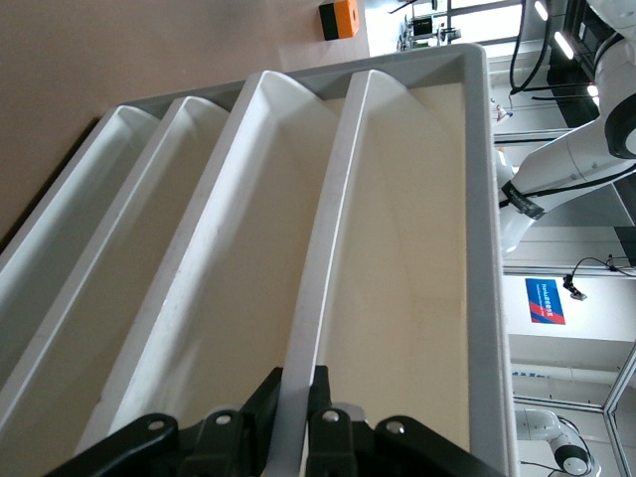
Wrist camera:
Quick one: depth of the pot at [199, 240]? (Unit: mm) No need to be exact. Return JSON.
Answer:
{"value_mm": null}
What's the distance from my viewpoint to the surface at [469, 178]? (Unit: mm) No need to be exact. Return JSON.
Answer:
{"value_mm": 169}
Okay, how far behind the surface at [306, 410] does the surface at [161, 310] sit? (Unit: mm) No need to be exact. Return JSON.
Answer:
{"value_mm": 36}
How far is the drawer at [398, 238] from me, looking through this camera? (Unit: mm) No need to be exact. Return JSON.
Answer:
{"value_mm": 253}
